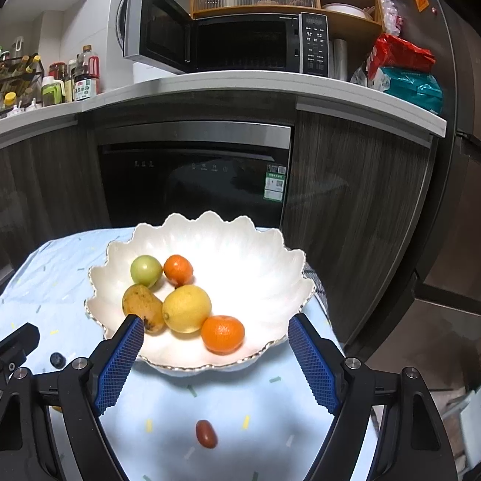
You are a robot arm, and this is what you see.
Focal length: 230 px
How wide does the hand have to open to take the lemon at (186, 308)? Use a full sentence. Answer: A gripper closing on the lemon at (186, 308) needs an opening of about 4.8 cm.
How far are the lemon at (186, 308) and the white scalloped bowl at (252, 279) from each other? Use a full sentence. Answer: Measured point to point, the lemon at (186, 308) and the white scalloped bowl at (252, 279) are 13.5 cm apart.
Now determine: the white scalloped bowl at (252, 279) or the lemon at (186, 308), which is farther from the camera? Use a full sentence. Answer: Looking at the white scalloped bowl at (252, 279) and the lemon at (186, 308), the one further back is the white scalloped bowl.
